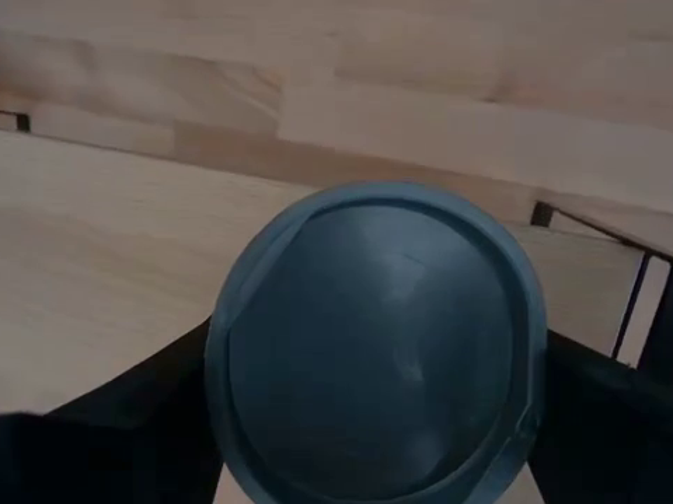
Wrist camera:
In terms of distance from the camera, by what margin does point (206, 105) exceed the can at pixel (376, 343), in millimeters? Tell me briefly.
Looks like 232 mm.
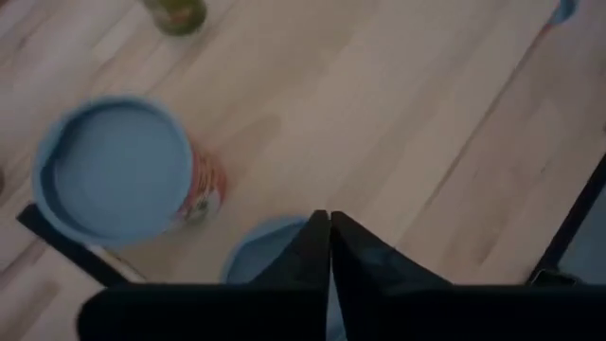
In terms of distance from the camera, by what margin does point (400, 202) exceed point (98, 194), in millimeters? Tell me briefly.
Looks like 92 mm.
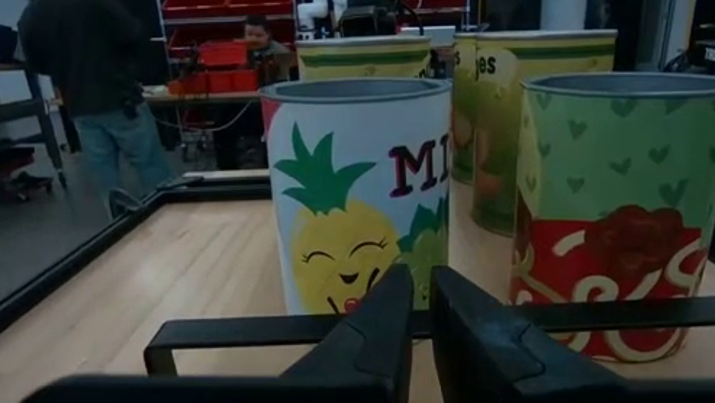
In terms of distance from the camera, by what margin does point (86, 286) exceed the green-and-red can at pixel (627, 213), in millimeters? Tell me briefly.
Looks like 399 mm.
